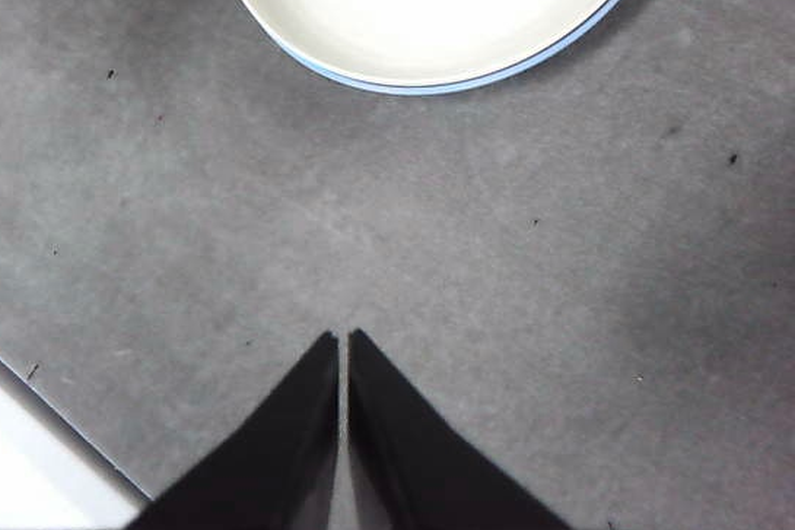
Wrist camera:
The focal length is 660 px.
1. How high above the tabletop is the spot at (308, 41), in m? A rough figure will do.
0.02
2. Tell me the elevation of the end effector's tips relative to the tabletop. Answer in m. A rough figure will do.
0.16
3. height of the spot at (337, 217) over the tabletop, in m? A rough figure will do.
0.00
